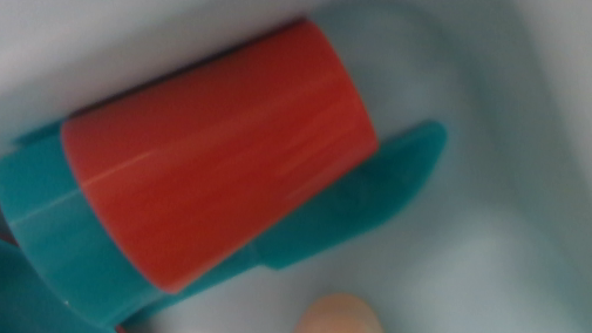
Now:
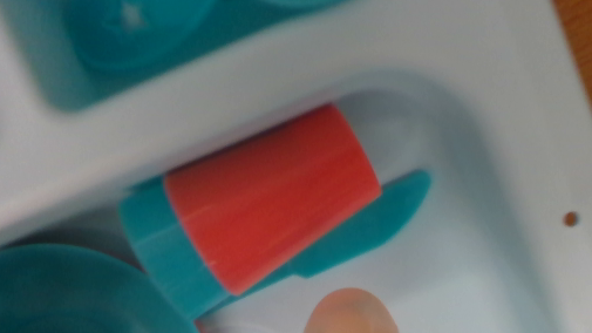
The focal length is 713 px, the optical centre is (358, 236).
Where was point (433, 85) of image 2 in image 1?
out of view
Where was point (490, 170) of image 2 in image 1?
[547, 101]
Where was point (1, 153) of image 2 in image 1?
out of view
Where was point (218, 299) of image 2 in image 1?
[147, 300]
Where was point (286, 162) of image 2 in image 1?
[241, 100]
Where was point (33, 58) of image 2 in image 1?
out of view
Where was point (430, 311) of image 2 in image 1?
[444, 312]
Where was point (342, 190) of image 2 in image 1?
[324, 142]
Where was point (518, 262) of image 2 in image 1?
[581, 241]
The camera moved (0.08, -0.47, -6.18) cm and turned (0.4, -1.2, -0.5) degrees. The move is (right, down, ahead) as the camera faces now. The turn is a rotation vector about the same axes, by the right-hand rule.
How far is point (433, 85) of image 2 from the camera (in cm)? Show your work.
Match in image 1: out of view, so can't triangulate
Estimated depth ≈ 17.5 cm
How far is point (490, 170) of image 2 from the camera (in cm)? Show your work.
Match in image 1: (547, 101)
Lens distortion: small
Without the rotation = (547, 101) rotated by (-0.4, 1.2, 0.5) degrees = (564, 107)
Disparity in x = 564 − 490 = 74 px
Pixels from centre = 564 − 358 = 206 px
Depth = (focal length × move right − pixels from centre × move ahead) / disparity = (713 × 0.08 − 206 × (-6.18)) / 74 = (57.04 − (-1273.08)) / 74 = 1330.12 / 74 = 18.0 cm
